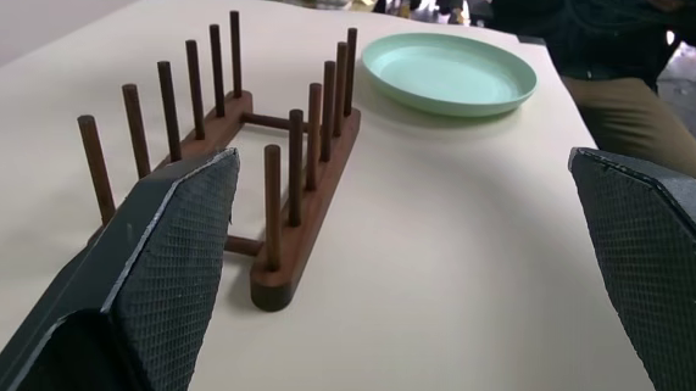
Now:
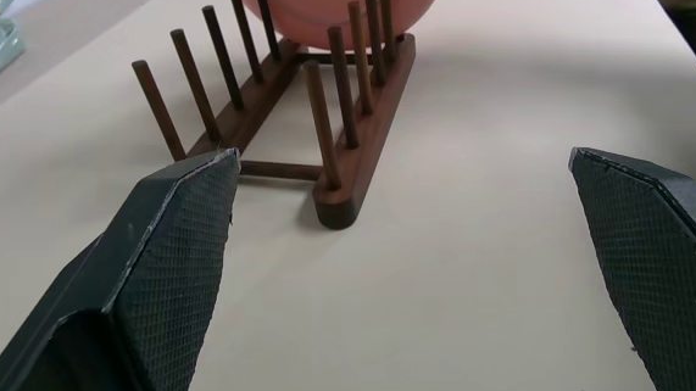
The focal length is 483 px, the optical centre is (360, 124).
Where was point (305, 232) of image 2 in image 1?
[237, 312]
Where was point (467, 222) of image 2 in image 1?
[399, 314]
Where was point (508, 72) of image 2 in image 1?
[444, 160]
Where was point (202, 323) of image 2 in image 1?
on the gripper
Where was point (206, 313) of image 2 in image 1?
on the gripper
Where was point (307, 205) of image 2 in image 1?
[242, 282]
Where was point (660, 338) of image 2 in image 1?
on the gripper
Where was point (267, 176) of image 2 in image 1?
hidden
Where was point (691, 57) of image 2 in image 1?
hidden
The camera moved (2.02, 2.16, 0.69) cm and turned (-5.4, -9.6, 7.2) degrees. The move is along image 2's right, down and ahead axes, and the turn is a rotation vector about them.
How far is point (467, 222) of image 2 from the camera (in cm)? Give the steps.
In image 1: (399, 314)
Lens distortion: small
Without the rotation = (399, 314) rotated by (5.4, 9.6, -7.2) degrees = (501, 257)
Shift in y = 257 − 222 = 35 px
Pixels from centre = 257 − 124 = 133 px
Depth = (focal length × move down − pixels from centre × move ahead) / shift = (483 × 2.16 − 133 × 0.69) / 35 = (1043.28 − 91.77) / 35 = 951.51 / 35 = 27.2 cm
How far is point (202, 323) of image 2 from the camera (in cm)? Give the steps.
In image 1: it moves with the camera, so can't triangulate
Depth ≈ 7.9 cm
